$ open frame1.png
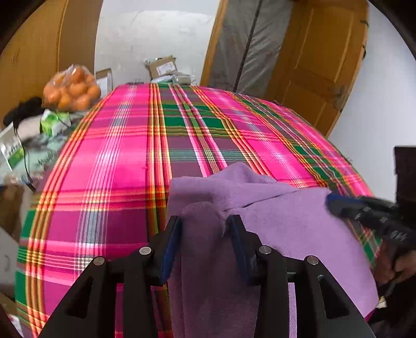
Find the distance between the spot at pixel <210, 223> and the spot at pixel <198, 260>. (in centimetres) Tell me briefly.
I'd say 2.7 cm.
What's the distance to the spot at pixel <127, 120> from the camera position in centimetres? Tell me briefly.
That's 25.5 cm.
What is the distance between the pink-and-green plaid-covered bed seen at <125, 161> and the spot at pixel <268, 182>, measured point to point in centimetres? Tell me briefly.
17.0 cm
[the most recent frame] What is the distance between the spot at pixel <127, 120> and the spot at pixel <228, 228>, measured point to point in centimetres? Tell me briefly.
About 26.1 cm apart.
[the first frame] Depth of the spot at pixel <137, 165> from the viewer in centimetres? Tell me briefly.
Roughly 18.2 cm from the viewpoint.
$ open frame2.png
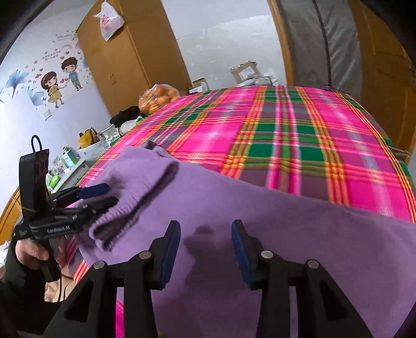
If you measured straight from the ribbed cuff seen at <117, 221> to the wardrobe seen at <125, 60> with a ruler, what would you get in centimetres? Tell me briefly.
Approximately 136.7 cm.
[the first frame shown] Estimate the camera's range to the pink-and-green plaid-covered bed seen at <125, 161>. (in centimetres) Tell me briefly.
It's roughly 18.2 cm from the lens.
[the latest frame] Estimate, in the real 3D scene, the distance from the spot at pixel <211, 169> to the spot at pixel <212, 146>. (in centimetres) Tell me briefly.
It comes to 5.9 cm.
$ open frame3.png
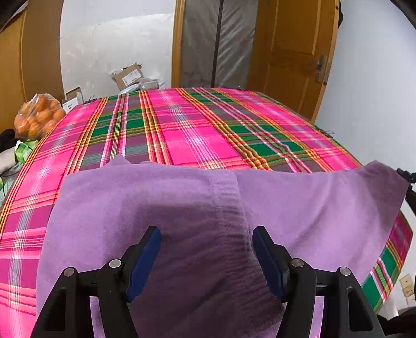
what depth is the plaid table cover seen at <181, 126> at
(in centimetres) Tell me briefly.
Depth: 31.7 cm.
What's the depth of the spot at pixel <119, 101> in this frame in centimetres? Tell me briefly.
It's 45.7 cm away.
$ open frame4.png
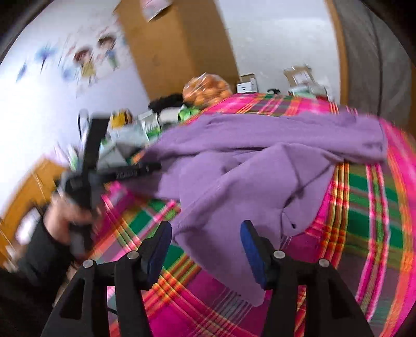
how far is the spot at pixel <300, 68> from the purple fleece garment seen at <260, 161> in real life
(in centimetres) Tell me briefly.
It comes to 121.2 cm.
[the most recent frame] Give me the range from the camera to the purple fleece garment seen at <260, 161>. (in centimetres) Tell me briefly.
16.6 cm.
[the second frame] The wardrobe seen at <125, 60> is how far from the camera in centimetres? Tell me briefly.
The depth is 87.3 cm.
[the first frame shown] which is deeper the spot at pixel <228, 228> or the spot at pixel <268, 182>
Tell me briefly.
That's the spot at pixel <268, 182>.
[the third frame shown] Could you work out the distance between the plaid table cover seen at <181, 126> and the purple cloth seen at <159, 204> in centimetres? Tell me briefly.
Close to 21.1 cm.
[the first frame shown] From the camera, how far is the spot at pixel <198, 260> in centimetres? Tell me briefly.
Approximately 9.7 cm.
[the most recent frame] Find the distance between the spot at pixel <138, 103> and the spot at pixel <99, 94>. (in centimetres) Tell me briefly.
Around 46.3 cm.
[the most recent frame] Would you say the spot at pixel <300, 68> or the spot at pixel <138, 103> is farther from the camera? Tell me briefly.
The spot at pixel <138, 103>.
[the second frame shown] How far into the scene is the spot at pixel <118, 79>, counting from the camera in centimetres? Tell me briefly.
104.2 cm from the camera.
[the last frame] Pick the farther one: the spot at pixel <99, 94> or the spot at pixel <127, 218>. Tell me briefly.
The spot at pixel <99, 94> is the more distant one.
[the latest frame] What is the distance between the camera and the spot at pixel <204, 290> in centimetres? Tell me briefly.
Approximately 13.6 cm.
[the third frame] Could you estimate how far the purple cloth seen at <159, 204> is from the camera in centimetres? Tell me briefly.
Depth: 13.7 cm.
